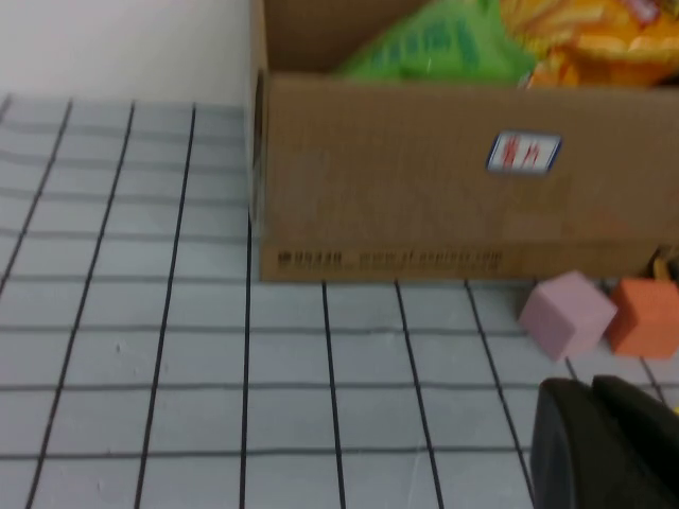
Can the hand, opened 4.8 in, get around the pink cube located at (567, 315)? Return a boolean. True
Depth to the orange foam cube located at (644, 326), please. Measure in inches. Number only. 15.2
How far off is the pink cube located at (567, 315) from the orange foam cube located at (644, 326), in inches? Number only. 2.0
